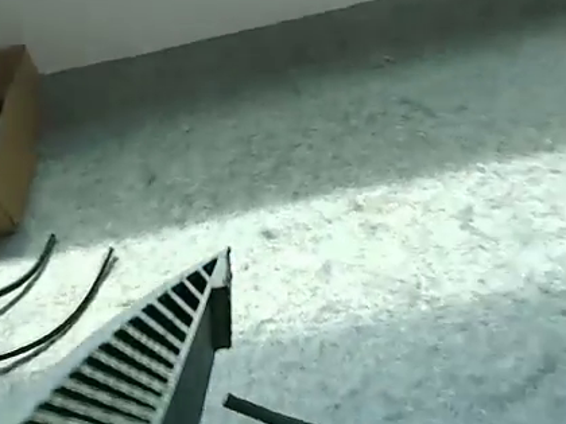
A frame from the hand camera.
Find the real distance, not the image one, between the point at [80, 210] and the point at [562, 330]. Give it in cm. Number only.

27.7

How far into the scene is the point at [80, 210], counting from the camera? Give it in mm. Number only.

383

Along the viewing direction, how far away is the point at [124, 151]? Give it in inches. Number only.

16.4

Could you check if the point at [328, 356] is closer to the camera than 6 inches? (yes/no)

No.

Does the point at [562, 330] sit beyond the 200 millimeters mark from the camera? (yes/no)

Yes.

